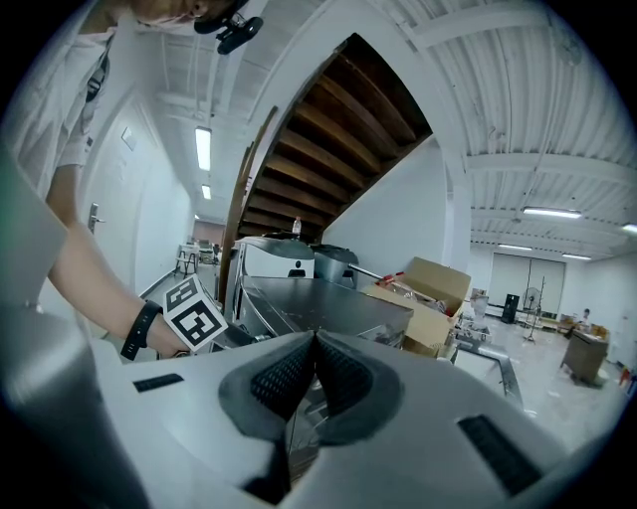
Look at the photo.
Input: Say which is nearer to the lens: point (x=275, y=195) or point (x=265, y=298).
Output: Looks like point (x=265, y=298).
Input: Tell me: point (x=447, y=312) or point (x=365, y=329), which is nearer the camera?
Output: Point (x=365, y=329), it seems.
Input: Of point (x=439, y=284) and point (x=394, y=196), which is a longer way from the camera?
Output: It's point (x=394, y=196).
Input: Can you estimate how far point (x=447, y=312) is from point (x=394, y=196)?
Output: It comes to 50.7 in.
Input: What distance is point (x=404, y=206) from the camera at?
Output: It's 57.3 in away.
